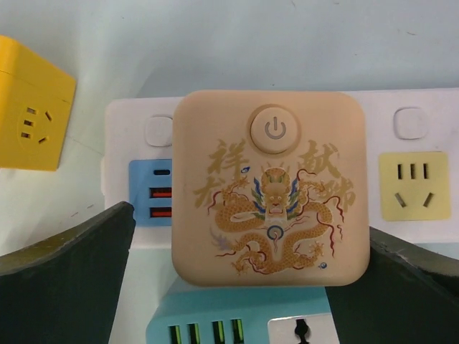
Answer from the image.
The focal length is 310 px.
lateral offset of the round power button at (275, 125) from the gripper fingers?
1.6 cm to the right

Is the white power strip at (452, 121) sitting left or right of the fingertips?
Right

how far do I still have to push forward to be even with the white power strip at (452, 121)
About 3.5 cm

